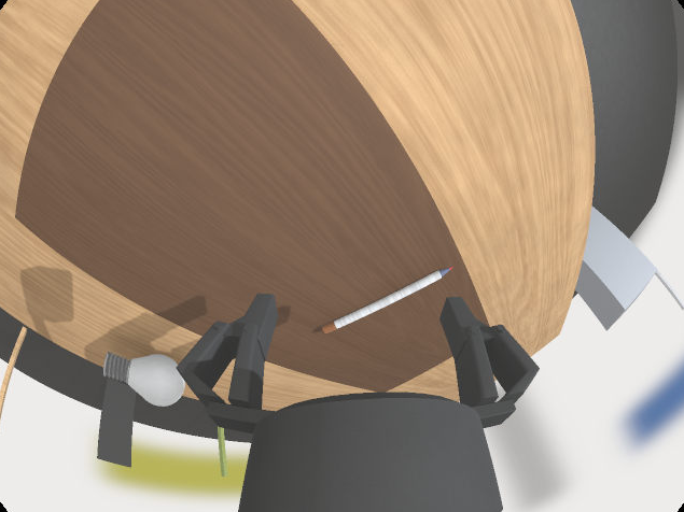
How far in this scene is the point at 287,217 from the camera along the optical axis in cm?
14.6

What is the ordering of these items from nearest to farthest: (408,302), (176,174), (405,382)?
(176,174), (408,302), (405,382)

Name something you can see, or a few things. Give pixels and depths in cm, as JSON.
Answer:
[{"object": "bulb", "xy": [148, 377], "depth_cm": 16.9}, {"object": "pen", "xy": [385, 301], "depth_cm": 21.3}]

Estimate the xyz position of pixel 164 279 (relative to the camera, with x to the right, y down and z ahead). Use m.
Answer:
(-0.121, 0.016, 0.150)

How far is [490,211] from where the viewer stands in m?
0.18

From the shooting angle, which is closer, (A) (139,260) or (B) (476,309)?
(A) (139,260)

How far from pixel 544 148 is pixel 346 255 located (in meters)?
0.18

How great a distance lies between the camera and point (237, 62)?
3.38 inches

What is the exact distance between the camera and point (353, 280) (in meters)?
0.19

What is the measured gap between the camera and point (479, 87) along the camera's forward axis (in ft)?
0.38

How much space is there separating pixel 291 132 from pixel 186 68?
0.06 metres

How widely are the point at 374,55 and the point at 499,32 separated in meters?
0.08

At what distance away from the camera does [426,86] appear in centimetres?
11.1

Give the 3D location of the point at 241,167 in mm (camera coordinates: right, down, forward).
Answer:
(-50, -44, 119)

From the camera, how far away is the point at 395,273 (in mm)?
201

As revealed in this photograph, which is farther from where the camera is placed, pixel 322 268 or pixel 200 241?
pixel 322 268

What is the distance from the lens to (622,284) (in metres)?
1.16

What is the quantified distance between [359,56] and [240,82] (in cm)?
5.5
